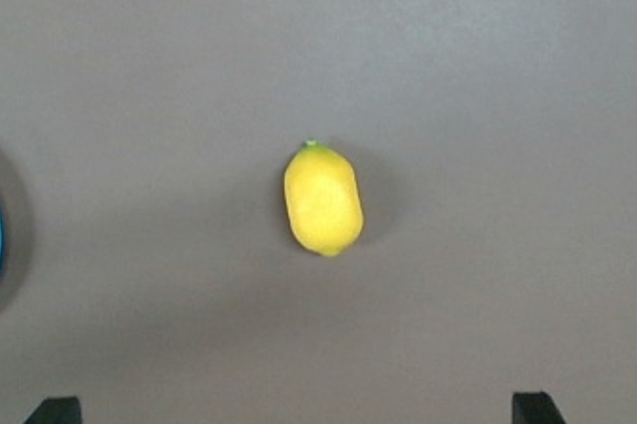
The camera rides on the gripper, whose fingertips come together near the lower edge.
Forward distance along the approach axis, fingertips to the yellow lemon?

approximately 391 mm

